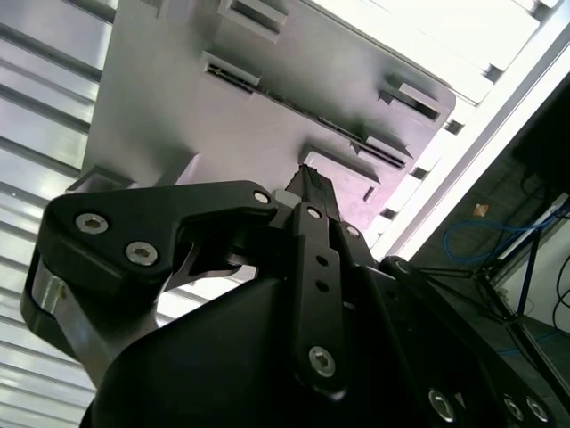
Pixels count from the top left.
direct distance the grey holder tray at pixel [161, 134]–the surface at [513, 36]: 23.6 centimeters
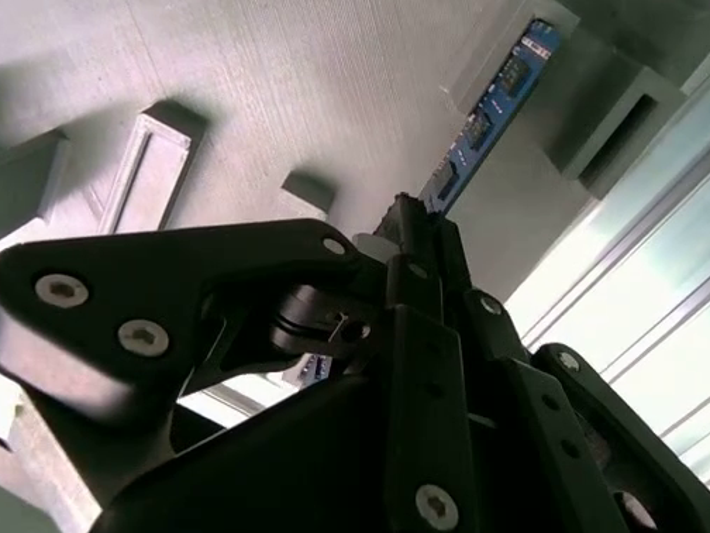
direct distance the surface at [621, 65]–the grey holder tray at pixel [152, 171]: 14.5 centimeters
